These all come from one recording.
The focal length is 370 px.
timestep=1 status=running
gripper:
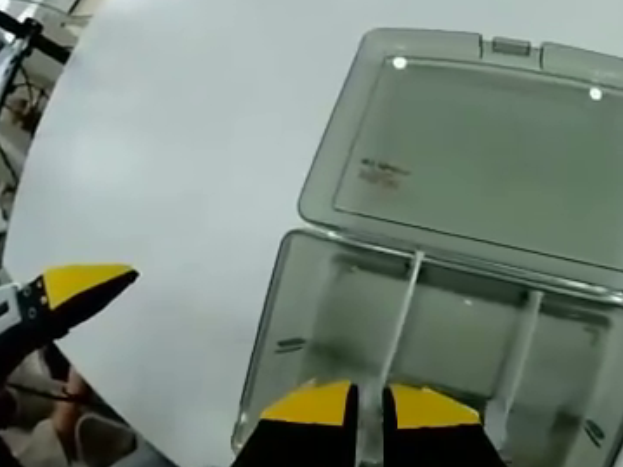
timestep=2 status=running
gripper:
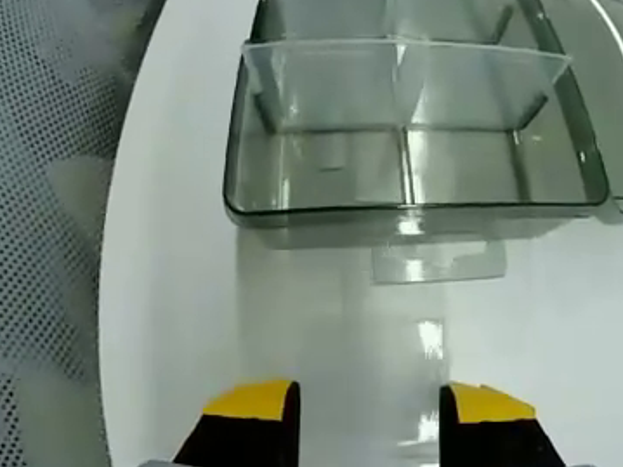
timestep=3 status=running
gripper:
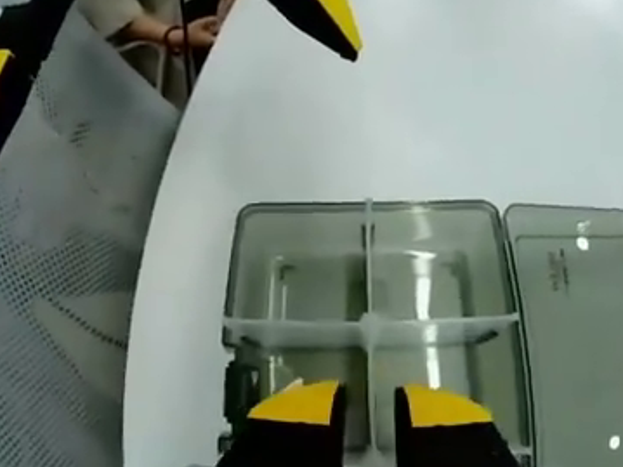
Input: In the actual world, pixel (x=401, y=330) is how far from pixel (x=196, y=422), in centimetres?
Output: 11.5 centimeters
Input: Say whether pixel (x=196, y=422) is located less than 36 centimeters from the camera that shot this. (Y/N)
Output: Y
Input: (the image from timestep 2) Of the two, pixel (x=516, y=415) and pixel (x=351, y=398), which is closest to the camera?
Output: Pixel (x=516, y=415)
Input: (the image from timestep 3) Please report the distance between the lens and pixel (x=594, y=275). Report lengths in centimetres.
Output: 14.2 centimeters
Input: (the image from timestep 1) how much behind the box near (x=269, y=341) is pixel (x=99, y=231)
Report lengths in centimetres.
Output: 15.6 centimeters
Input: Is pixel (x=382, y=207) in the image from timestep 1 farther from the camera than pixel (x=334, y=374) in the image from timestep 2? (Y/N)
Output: Y
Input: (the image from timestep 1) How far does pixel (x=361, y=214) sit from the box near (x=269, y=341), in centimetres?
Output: 7.0 centimeters
